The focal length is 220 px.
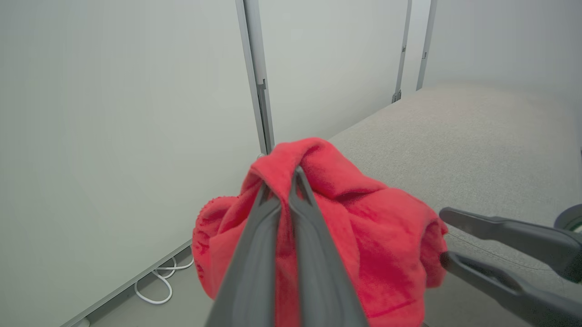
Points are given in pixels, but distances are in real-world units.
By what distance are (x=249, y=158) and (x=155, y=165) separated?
1.011ft

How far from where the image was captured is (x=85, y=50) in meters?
0.420

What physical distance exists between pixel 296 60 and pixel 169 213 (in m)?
0.669

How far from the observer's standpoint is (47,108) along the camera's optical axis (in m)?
0.404

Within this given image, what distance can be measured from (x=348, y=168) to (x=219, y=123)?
0.629 metres

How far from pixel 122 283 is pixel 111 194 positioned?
281mm

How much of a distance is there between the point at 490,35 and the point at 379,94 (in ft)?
1.861

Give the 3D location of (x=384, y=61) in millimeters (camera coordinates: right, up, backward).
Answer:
(531, 539, -1249)

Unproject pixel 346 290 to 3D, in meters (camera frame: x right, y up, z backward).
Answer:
(0.014, -0.033, -0.054)

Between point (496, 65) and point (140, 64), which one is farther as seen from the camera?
point (496, 65)

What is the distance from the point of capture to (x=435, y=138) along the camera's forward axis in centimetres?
55.7

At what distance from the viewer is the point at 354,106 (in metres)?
1.199

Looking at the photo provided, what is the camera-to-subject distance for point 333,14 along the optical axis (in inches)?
33.95

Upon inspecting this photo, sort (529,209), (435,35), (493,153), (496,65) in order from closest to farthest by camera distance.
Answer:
(529,209) < (493,153) < (496,65) < (435,35)

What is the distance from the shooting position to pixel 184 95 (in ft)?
1.922

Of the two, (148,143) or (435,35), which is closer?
(148,143)

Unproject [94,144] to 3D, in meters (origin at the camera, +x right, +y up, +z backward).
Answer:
(-0.433, 0.027, -0.475)

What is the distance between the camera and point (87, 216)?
50.4 cm

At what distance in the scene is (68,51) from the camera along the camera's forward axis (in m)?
0.403

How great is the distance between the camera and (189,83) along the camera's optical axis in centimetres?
58.5

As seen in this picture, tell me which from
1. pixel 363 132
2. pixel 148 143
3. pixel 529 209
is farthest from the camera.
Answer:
pixel 363 132

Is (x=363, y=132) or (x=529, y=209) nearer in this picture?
(x=529, y=209)

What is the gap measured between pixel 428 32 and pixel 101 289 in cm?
178.8
